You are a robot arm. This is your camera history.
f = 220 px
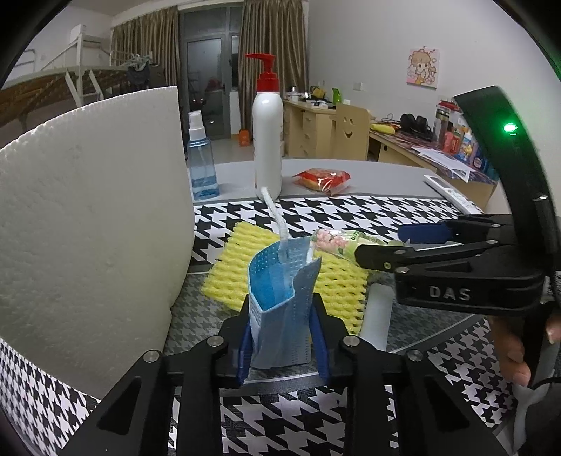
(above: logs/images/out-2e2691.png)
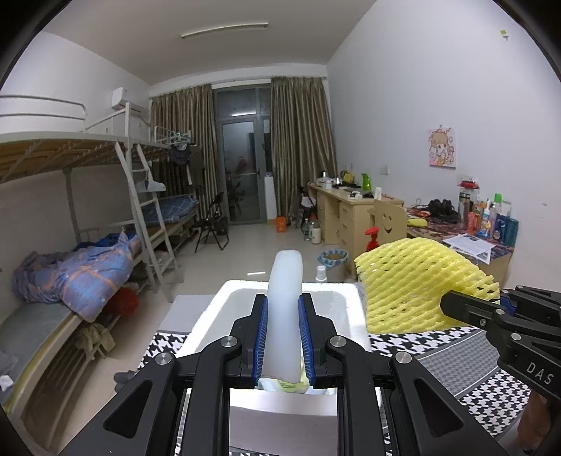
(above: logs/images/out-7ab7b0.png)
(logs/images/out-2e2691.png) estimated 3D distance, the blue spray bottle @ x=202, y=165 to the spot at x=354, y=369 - 28.9 cm.
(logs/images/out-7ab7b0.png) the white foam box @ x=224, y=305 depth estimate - 23.4 cm.
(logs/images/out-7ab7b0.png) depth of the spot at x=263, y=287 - 26.4 cm.
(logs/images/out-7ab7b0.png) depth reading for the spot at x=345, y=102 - 258.1 cm.
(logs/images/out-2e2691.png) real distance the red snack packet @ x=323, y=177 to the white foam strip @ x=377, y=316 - 22.1 cm.
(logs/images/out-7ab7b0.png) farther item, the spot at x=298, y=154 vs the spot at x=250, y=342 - The spot at x=298, y=154.
